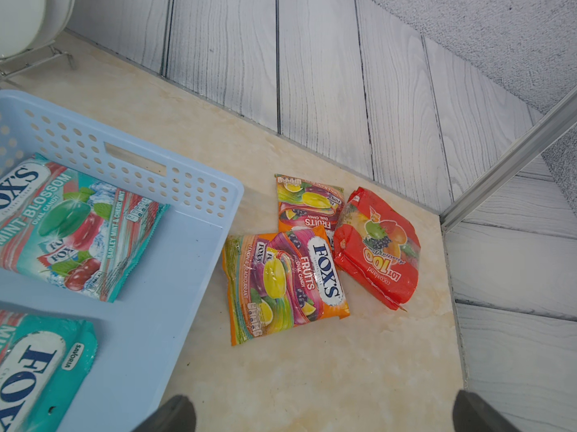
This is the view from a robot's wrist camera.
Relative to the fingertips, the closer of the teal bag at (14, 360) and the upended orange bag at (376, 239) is the teal bag.
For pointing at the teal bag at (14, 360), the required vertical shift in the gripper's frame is down.
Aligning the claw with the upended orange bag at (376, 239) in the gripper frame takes 74 mm right and 96 mm down.
